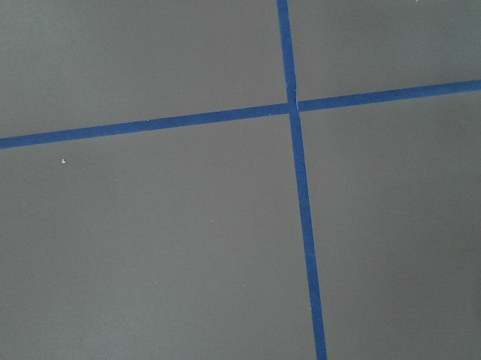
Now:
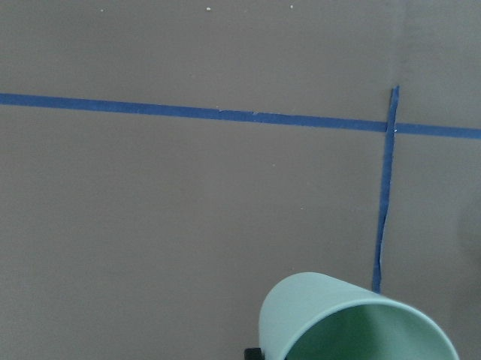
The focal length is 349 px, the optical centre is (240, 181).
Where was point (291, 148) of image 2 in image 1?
out of view
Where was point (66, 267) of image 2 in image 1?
[416, 252]
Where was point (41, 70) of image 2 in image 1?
[371, 68]
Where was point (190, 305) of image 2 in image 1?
out of view
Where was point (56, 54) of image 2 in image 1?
[383, 50]
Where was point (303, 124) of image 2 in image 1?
out of view
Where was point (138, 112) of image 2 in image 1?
[467, 91]
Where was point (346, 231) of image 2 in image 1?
out of view
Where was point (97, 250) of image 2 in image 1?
[443, 232]
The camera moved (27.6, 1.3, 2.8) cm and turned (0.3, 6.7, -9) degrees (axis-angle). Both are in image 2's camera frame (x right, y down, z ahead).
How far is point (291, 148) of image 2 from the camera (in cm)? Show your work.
In image 1: out of view, so can't triangulate
Depth: about 33.2 cm
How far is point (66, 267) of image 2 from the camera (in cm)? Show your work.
In image 1: (416, 252)
Lens distortion: small
With the camera's turn undone = (416, 252) rotated by (-0.3, -6.7, 9) degrees = (355, 273)
Shift in x = 355 - 66 = 289 px
Pixels from centre = 355 - 240 = 115 px
Depth = (focal length * move right - pixels from centre * move ahead) / shift = (349 * 27.6 - 115 * 2.8) / 289 = (9632.4 - 322) / 289 = 9310.4 / 289 = 32.2 cm
